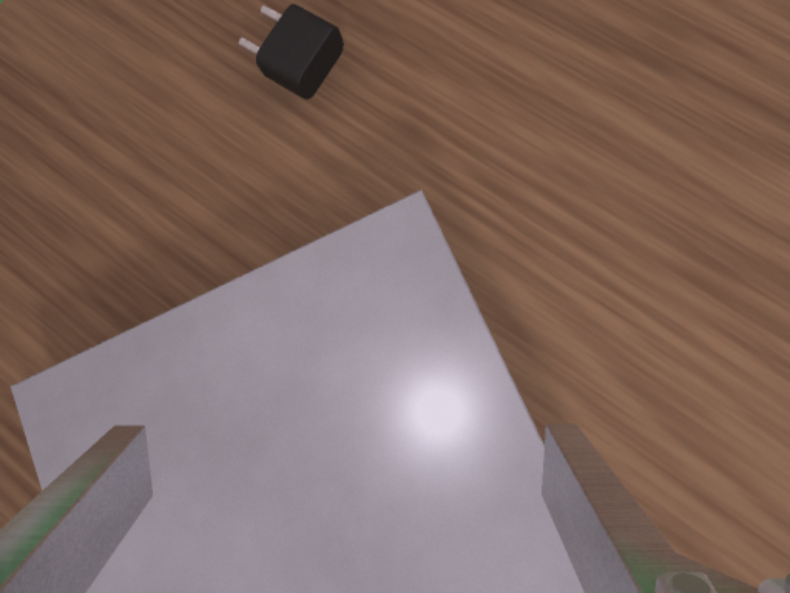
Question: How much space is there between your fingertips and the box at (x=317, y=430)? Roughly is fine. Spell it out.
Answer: Four inches

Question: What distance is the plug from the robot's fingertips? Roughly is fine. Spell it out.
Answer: Eight inches

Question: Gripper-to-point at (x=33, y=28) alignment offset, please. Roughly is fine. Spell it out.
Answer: Left seven inches, up five inches

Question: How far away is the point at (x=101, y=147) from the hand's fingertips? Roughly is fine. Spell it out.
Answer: Ten inches

